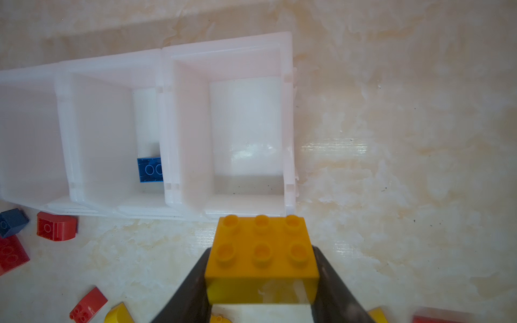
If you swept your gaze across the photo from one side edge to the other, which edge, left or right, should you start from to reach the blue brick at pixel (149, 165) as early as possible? left
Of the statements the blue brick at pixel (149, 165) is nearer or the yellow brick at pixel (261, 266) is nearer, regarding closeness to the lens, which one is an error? the blue brick is nearer
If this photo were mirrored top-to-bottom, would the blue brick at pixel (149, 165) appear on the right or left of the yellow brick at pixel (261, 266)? left
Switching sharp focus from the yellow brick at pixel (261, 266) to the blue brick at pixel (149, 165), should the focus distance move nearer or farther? farther
